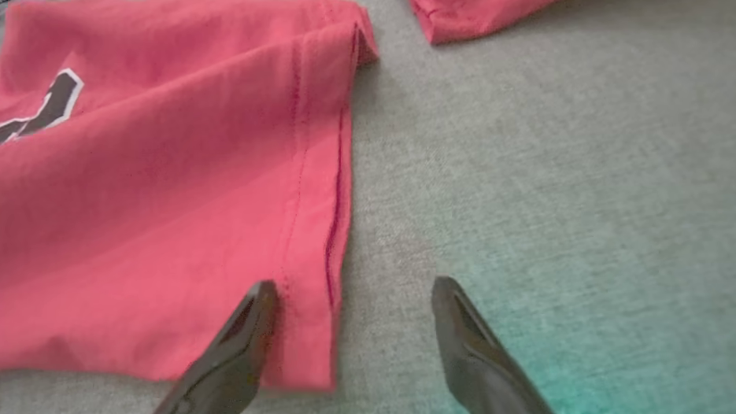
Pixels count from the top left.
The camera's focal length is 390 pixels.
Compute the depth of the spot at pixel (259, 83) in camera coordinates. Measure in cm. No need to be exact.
14 centimetres

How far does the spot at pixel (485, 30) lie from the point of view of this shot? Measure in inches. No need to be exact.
7 inches

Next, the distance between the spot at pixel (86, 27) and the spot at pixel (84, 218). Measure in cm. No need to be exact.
12 centimetres

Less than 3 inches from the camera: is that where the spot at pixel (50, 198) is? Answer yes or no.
no

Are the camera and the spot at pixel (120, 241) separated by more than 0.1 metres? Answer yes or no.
yes

